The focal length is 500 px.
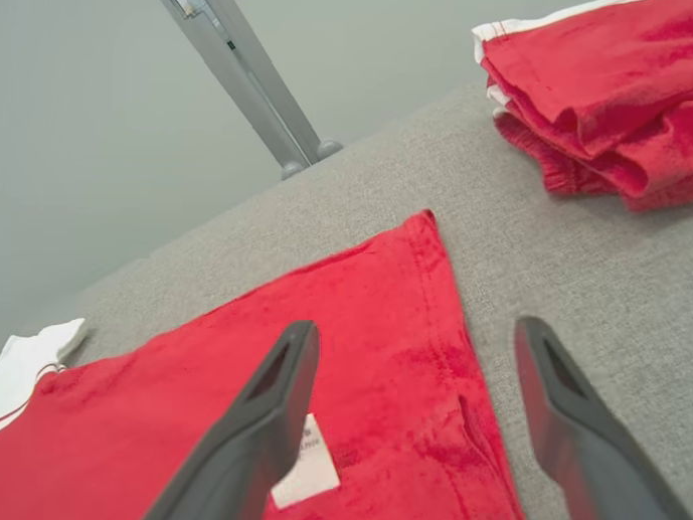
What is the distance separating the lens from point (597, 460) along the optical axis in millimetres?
68

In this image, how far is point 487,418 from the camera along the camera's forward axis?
0.186 metres

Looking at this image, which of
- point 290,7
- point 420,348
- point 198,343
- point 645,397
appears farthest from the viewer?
point 290,7

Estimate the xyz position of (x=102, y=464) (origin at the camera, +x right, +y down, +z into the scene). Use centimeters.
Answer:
(-13.2, 11.1, 27.1)

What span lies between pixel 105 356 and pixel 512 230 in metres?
0.292

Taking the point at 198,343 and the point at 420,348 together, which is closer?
the point at 420,348

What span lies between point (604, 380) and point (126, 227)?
2.409ft

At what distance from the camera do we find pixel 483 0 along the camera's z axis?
624 mm

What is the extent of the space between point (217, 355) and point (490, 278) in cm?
16.1

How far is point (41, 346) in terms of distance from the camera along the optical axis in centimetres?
38.9

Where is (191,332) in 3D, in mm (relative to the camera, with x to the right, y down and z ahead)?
(-95, 45, 313)

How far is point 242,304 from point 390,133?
0.646 ft

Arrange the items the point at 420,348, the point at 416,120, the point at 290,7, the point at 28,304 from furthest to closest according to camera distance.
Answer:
the point at 28,304, the point at 290,7, the point at 416,120, the point at 420,348

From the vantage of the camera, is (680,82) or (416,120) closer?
(680,82)

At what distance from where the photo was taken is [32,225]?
2.452 ft

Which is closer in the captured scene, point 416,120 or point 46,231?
point 416,120

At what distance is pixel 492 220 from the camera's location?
26.8cm

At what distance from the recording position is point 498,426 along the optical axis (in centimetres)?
18.2

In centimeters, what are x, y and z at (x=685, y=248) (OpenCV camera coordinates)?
(14.8, -0.5, 20.2)

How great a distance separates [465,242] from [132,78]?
558 mm

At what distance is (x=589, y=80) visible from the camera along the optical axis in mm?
250

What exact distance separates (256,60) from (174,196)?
23.2 cm

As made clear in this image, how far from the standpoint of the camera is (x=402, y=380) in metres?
0.216
